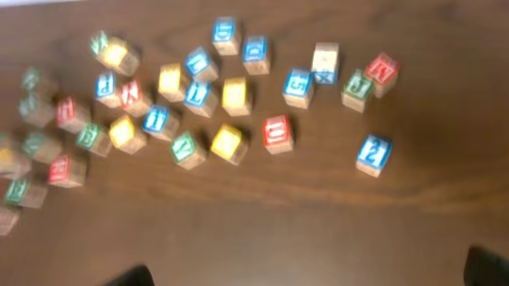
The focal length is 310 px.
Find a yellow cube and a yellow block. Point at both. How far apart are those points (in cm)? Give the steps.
Yellow cube: at (236, 95), depth ≈ 39.5 cm
Yellow block: at (227, 140), depth ≈ 37.8 cm
Gap across the image ≈ 6.0 cm
Depth gap = 39.5 - 37.8 = 1.7 cm
Total distance = sqrt(gap across the image^2 + depth gap^2) = sqrt(6.0^2 + 1.7^2) = 6.2 cm
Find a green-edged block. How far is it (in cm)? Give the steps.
Pixel: (359, 85)
Edge pixels: (349, 79), (369, 93)
Size in pixels = sqrt((369 - 349)^2 + (93 - 79)^2) = 24 px
Real size ≈ 2.9 cm
Distance = focal length * real size / size in pixels = 310 * 2.9 / 24 = 37.5 cm
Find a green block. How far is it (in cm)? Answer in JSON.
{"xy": [20, 184], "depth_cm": 41.6}
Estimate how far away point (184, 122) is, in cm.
43.3
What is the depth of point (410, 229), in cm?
34.2
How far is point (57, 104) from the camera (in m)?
0.484
